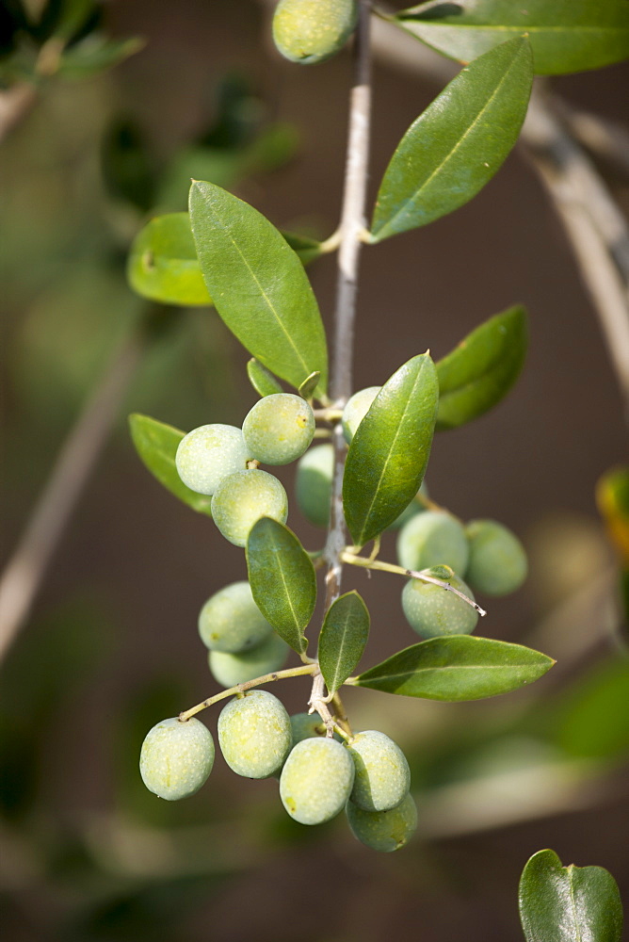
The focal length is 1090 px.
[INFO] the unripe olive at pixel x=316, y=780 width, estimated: 14 millimetres
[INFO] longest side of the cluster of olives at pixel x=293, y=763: 56 millimetres
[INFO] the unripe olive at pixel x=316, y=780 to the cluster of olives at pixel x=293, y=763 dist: 7 millimetres
